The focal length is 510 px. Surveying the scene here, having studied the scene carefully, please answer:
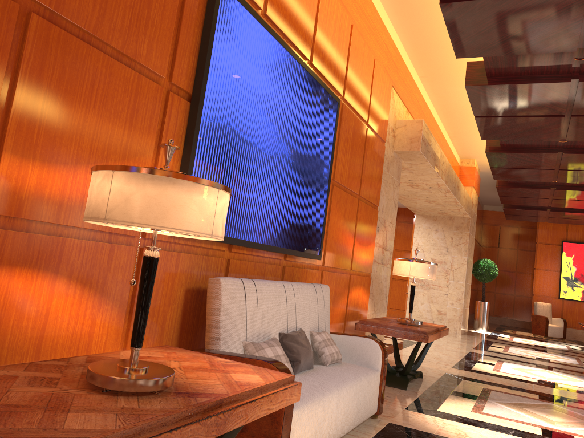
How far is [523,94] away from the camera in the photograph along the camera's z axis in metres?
5.69

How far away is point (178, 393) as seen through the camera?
5.20ft

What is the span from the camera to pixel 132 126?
2346 millimetres

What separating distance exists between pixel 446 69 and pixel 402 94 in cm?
103

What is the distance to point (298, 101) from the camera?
3.80m

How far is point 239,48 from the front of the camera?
9.94 feet

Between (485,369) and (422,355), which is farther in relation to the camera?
(485,369)

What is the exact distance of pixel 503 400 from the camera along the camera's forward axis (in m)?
5.08

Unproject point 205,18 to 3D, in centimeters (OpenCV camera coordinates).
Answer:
(-48, -99, 278)

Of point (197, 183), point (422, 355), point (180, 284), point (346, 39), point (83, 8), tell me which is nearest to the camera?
point (197, 183)

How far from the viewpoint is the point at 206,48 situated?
274 cm

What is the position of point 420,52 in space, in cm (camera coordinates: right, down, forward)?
(176, -202, 697)

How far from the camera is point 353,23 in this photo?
16.4ft

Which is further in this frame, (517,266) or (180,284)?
(517,266)

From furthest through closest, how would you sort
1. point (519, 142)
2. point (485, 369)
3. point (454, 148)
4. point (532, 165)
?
1. point (454, 148)
2. point (532, 165)
3. point (519, 142)
4. point (485, 369)

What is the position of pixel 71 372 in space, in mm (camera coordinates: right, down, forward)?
(-727, 574, 1668)

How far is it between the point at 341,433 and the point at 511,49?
3.67 meters

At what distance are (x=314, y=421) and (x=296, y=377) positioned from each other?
0.40 metres

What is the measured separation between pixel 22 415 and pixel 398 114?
6213mm

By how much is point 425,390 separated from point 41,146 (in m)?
4.41

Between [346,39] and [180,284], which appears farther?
[346,39]

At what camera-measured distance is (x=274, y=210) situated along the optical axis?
3.56 metres

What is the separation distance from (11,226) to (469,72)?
5.09 m
